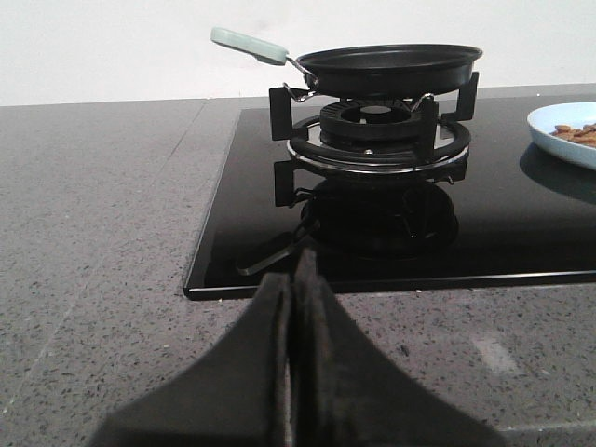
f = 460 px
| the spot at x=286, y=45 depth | 68.0 cm. |
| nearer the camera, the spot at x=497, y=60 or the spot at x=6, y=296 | The spot at x=6, y=296. |
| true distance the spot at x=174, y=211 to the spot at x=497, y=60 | 57.7 cm. |
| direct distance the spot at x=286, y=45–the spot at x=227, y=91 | 11.4 cm. |
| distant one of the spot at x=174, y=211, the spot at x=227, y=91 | The spot at x=227, y=91. |
